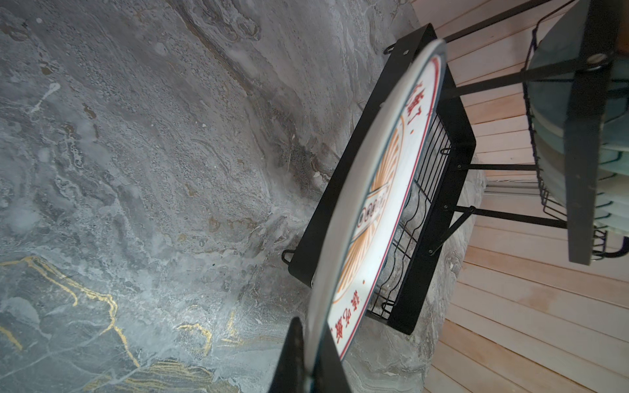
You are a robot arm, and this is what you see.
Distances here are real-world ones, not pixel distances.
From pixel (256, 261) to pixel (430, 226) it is 37.4 cm.
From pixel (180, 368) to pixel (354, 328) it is 20.8 cm.
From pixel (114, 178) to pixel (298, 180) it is 19.5 cm.
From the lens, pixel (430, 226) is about 46.5 cm away.
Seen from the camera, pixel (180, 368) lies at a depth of 24.5 cm.
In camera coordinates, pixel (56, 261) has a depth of 18.2 cm.
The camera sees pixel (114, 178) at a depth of 19.8 cm.
